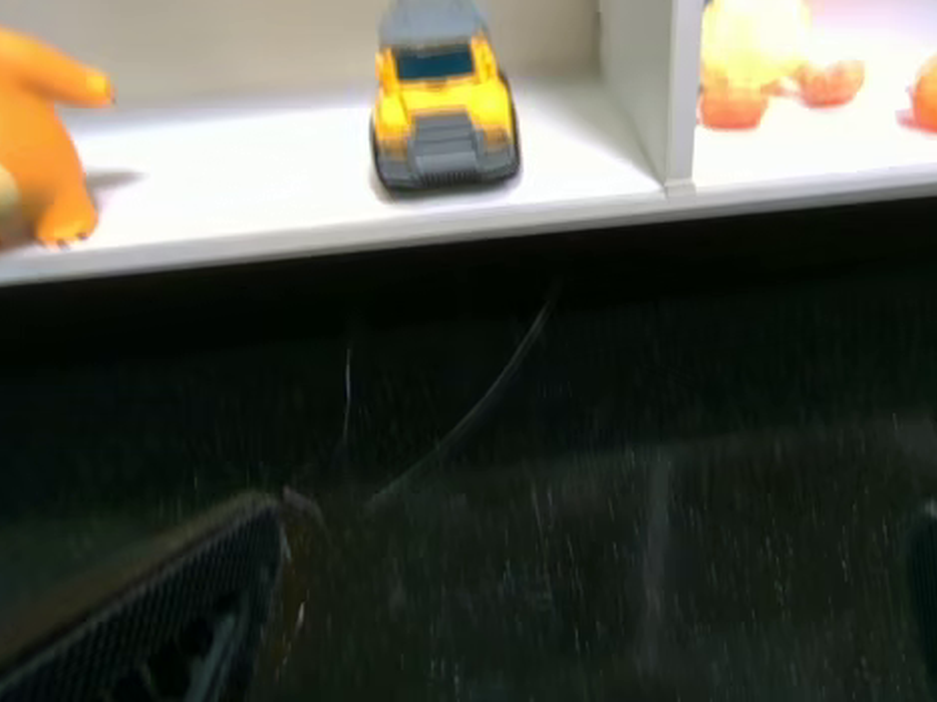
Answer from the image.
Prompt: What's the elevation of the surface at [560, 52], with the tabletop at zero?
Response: 10.7 centimetres.

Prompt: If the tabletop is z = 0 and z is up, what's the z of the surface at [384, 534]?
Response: 0.0 centimetres.

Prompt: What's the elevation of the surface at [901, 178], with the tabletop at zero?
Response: 8.8 centimetres.

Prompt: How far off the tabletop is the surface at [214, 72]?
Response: 11.2 centimetres.

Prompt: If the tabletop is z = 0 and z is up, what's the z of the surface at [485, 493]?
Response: 0.0 centimetres.

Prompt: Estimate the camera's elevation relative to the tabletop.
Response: 21.7 centimetres.

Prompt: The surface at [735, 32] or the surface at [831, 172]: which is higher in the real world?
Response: The surface at [735, 32].

